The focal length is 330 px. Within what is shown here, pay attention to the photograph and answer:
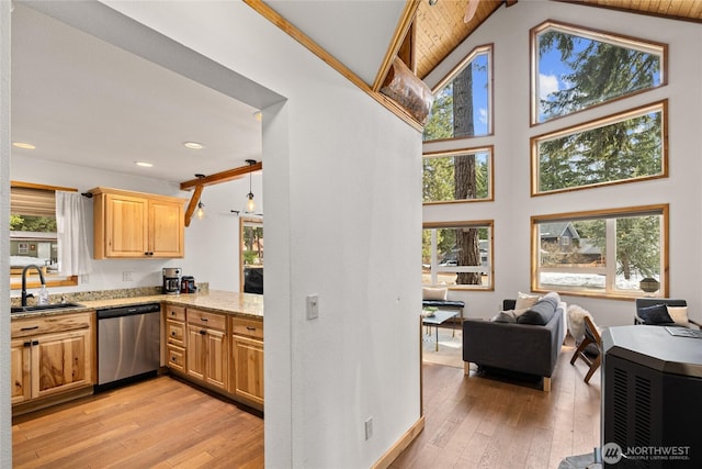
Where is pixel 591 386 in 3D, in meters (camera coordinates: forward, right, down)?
(3.48, 2.52, 1.58)

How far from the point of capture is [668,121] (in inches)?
186

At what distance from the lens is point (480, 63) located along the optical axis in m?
6.85

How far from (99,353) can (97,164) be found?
80.0 inches

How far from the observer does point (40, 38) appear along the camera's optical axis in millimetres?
1563

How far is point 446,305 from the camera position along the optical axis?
248 inches

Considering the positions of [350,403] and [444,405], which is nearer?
[350,403]

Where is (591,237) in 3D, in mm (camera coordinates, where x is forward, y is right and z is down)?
(5531, 4001, 55)

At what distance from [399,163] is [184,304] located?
2672 mm

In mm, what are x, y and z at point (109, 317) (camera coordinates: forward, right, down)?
(3416, -2482, 856)

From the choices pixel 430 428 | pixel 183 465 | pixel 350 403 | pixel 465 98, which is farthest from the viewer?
pixel 465 98

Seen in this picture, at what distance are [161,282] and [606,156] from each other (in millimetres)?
6969

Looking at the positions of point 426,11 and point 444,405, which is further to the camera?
point 426,11

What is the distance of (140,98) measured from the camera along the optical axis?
86.2 inches

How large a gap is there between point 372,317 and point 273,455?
34.3 inches

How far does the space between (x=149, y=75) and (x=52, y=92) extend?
73cm

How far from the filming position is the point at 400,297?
2.40m

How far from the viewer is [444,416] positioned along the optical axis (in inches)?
113

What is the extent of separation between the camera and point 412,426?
2518mm

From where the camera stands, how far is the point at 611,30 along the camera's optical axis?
5.33 m

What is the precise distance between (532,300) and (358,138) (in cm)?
405

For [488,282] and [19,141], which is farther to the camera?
[488,282]

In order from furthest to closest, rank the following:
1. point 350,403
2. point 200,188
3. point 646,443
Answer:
point 200,188
point 350,403
point 646,443
